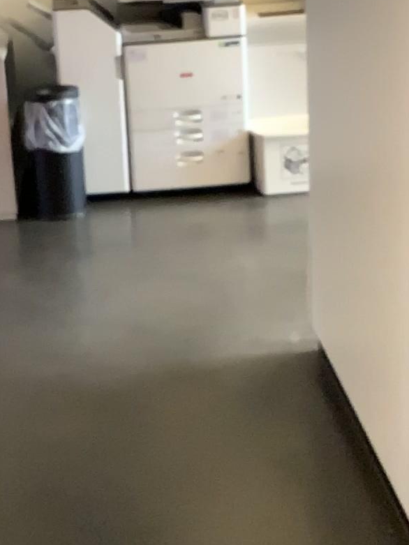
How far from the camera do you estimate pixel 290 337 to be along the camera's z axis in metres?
3.82

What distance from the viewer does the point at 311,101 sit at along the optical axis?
9.99 ft

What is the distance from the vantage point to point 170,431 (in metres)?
3.22

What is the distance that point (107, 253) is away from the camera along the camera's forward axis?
4636 millimetres

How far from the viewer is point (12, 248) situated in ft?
15.6

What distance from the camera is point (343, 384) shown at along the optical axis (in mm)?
3293

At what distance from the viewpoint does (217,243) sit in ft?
15.4

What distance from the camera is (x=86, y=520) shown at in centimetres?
282
